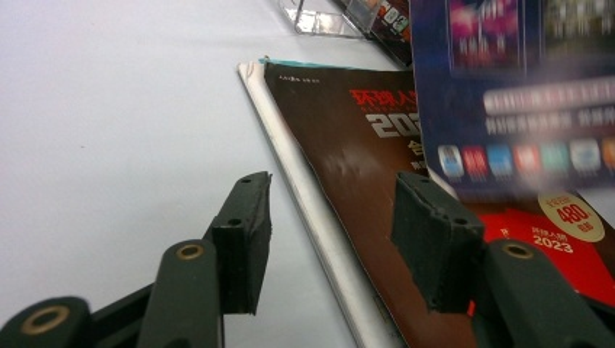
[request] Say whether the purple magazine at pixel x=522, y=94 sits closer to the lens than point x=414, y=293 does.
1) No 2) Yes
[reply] 1
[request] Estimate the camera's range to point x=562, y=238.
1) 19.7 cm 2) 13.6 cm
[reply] 1
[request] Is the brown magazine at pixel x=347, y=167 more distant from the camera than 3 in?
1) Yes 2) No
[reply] 1
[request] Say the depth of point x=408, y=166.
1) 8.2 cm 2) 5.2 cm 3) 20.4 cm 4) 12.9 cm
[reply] 3
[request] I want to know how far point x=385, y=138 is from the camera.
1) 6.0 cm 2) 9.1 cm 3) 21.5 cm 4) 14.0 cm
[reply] 3
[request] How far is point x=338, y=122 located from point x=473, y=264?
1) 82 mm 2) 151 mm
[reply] 2
